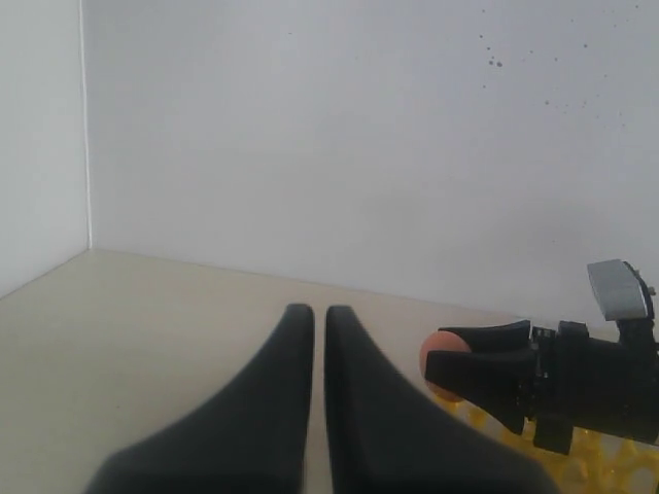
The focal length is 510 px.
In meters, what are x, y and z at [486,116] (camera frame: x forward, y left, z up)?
(0.615, -0.192, 0.130)

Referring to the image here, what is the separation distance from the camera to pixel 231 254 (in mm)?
717

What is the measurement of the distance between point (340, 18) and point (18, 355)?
1.622ft

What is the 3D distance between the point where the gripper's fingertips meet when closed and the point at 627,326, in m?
0.26

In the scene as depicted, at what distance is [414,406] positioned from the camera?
0.07 metres

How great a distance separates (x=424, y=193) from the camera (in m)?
0.66

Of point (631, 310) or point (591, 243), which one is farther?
point (591, 243)

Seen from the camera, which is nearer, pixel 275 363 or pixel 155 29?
pixel 275 363

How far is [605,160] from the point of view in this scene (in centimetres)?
61.5

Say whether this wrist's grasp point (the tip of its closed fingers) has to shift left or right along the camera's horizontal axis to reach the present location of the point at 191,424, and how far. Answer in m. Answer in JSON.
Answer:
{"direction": "left", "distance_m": 0.019}

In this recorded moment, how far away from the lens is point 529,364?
0.32 metres

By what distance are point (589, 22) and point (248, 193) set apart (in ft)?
1.49

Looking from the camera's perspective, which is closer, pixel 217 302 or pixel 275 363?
pixel 275 363

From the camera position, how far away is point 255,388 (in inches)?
3.05

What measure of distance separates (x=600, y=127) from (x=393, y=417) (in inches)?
25.04

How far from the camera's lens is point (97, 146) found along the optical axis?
0.69 meters

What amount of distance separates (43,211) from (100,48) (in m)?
0.21

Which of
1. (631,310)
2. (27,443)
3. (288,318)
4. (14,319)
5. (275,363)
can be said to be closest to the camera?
(275,363)

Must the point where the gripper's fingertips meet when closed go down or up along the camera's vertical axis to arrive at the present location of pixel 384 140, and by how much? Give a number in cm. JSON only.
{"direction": "up", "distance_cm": 13.7}

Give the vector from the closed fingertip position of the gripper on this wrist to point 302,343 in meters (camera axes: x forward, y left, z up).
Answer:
(-0.025, 0.006, 0.010)

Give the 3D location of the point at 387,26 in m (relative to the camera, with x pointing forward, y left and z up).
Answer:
(0.595, -0.070, 0.231)

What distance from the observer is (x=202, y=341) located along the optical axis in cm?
54.6

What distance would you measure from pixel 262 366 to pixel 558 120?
0.61 metres

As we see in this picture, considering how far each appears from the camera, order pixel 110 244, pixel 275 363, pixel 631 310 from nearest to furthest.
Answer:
pixel 275 363 < pixel 631 310 < pixel 110 244

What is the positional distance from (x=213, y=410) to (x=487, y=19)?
0.60 metres

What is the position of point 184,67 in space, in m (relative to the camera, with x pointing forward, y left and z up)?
(0.639, 0.179, 0.196)

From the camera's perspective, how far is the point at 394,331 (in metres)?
0.61
